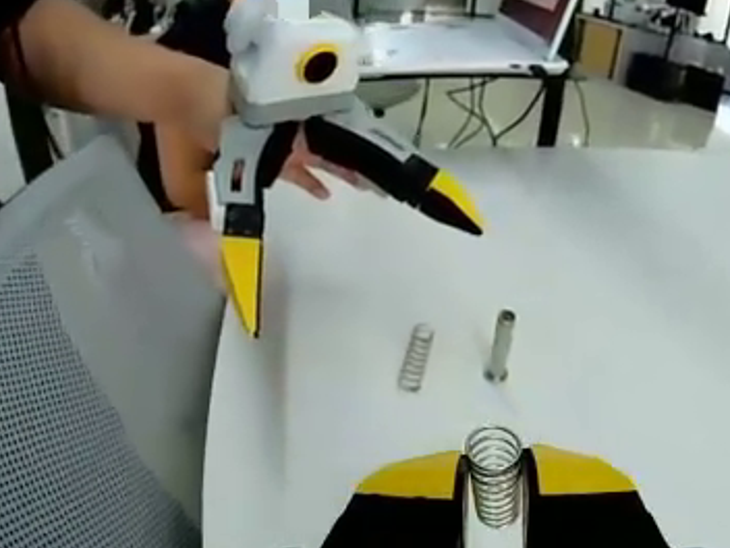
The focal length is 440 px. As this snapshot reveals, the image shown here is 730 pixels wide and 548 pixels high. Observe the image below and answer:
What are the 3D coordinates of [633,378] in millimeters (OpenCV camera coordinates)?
(190, 79, 269)

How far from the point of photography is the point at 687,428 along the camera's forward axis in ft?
0.74

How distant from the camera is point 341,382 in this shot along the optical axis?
0.29 metres

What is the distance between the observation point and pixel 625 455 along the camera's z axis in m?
0.22

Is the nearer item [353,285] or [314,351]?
[314,351]

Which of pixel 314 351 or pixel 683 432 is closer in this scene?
pixel 683 432

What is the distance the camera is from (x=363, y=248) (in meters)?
0.42

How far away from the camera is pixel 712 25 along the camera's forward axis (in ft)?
12.06

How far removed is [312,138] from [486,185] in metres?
0.29

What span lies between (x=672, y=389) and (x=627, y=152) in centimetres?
50.8

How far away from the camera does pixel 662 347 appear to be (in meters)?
0.29

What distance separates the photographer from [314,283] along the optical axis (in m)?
0.38

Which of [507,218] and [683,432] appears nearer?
[683,432]

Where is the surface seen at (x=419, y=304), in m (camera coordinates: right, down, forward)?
(0.044, 0.024, 0.353)

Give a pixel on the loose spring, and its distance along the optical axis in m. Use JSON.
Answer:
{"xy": [415, 358], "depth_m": 0.304}

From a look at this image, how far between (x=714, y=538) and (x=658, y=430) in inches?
3.49

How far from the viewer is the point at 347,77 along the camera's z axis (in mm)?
253
